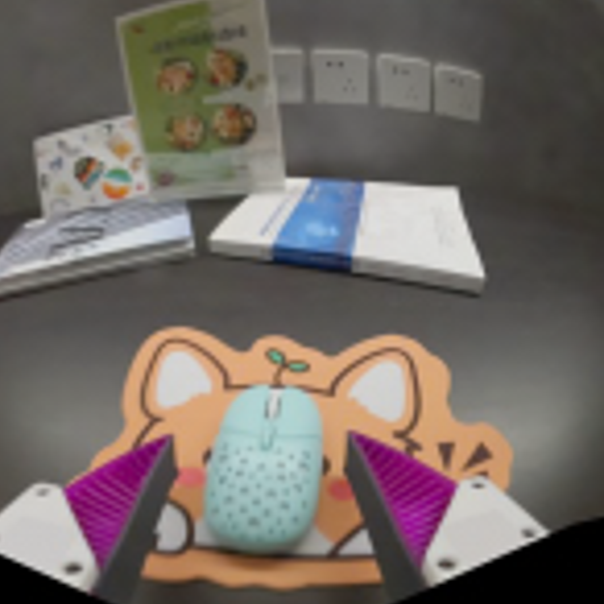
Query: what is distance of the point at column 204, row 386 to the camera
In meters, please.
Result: 0.246 meters
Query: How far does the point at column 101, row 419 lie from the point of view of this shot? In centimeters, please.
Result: 21.8 centimeters
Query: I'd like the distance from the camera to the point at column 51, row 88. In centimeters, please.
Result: 44.4 centimeters
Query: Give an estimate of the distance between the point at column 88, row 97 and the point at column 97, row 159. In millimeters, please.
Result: 121 millimeters
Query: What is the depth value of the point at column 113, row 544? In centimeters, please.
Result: 7.1 centimeters
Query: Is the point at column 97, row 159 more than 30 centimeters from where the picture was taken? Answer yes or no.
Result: yes
